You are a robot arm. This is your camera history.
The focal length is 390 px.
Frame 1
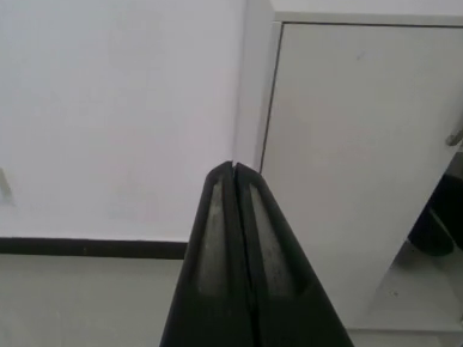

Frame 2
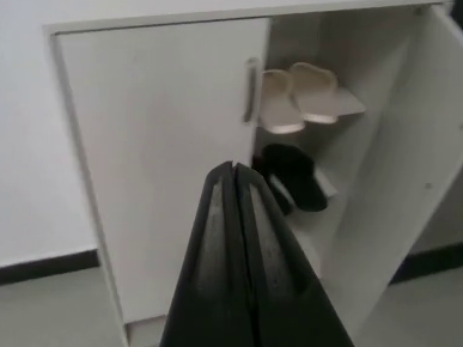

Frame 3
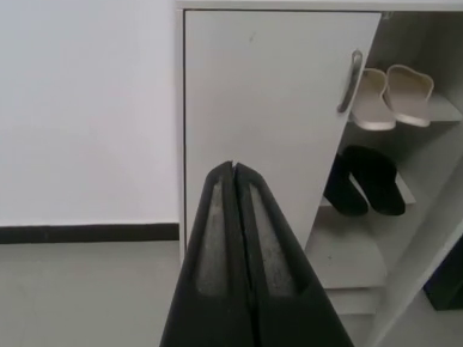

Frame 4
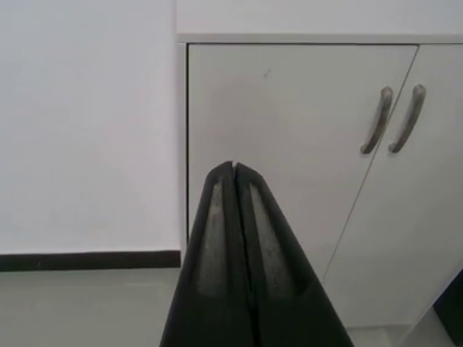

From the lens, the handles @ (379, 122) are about four hundred forty-two millimetres away.
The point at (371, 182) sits five hundred twenty millimetres from the camera.
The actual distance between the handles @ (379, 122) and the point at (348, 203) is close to one hundred thirty-nine millimetres.
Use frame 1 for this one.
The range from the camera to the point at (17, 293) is eight hundred ninety millimetres.
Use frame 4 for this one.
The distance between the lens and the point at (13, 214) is eight hundred twenty-eight millimetres.
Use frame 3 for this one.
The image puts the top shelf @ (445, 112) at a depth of six hundred eighty-one millimetres.
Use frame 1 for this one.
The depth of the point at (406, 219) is five hundred fifty-one millimetres.
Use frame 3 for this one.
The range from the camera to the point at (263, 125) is five hundred forty-three millimetres.
